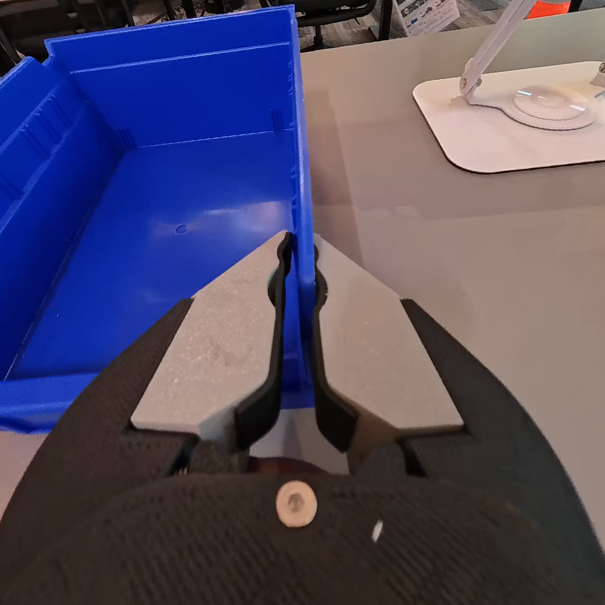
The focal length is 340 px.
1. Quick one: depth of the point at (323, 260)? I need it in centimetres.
about 11.1 cm
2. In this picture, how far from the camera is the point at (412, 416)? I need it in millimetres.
about 69 mm
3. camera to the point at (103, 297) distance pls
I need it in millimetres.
about 239 mm
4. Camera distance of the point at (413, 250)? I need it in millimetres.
about 243 mm
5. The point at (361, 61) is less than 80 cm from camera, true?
yep
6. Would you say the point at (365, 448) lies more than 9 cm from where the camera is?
nope
